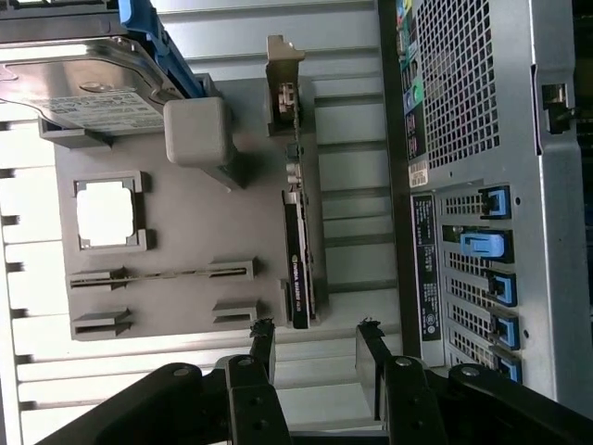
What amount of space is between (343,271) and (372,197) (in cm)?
6.7

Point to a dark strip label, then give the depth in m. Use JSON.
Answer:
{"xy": [422, 263], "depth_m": 0.297}

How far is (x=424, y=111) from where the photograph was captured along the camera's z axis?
0.25 metres

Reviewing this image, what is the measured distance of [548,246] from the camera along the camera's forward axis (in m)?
0.14

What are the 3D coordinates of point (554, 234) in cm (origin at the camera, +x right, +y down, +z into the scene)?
(10.4, 0.3, 14.4)

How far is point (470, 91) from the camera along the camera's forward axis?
0.629 feet

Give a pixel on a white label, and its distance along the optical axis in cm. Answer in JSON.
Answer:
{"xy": [97, 113], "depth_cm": 23.5}

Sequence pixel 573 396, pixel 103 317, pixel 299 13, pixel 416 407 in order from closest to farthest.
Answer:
pixel 416 407
pixel 573 396
pixel 103 317
pixel 299 13

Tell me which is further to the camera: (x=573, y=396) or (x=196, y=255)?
(x=196, y=255)

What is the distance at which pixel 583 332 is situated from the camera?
14.6 centimetres

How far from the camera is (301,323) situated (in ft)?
0.78

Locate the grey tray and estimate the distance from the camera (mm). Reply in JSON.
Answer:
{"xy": [185, 232], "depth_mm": 302}

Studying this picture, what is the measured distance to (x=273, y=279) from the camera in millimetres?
305

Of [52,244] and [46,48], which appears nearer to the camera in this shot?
[46,48]

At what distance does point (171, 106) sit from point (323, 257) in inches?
7.25

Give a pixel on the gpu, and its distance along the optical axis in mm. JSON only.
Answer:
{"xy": [298, 263], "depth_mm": 233}

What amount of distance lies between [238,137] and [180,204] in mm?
73

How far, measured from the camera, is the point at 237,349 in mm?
314

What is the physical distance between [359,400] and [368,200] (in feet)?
0.57

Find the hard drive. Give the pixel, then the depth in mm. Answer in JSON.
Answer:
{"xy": [74, 69], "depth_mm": 171}

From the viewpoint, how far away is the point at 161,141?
30.1 cm

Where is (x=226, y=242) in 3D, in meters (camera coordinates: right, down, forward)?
(-0.057, 0.013, 0.303)
